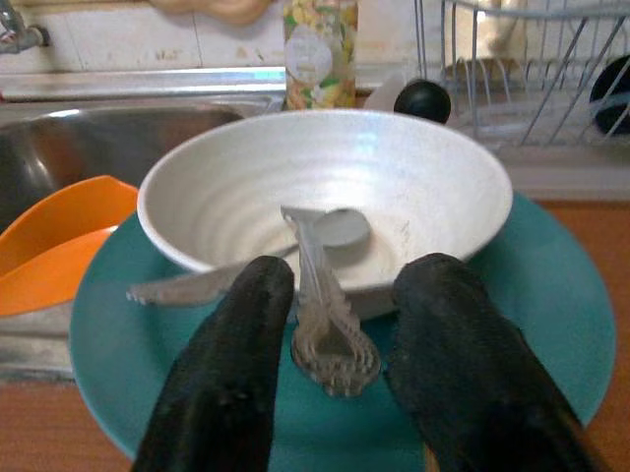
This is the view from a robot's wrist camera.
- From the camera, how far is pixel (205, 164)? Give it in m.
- 0.225 m
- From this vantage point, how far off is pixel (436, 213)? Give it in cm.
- 20.8 cm
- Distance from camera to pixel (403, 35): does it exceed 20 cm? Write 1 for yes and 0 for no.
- 1
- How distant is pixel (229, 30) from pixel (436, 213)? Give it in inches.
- 18.5 in
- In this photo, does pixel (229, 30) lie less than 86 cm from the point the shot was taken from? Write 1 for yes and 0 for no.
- 1
